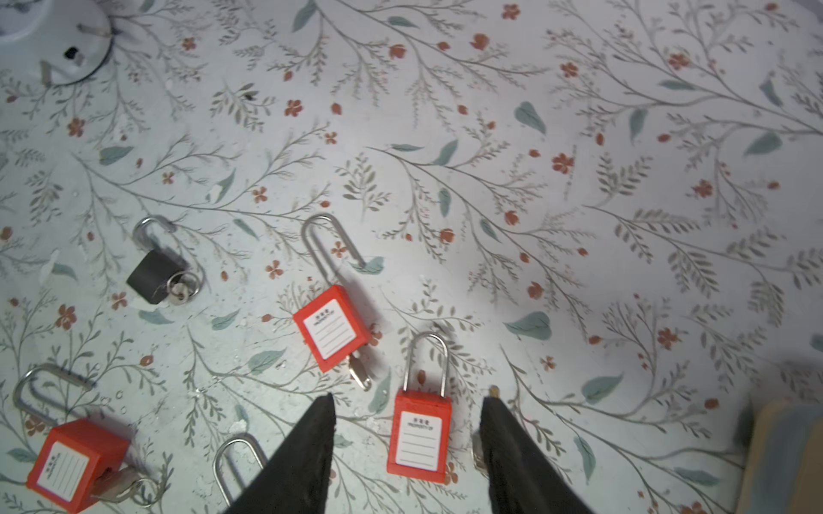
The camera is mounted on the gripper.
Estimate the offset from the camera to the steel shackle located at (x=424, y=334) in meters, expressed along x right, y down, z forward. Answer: (0.012, 0.059, 0.211)
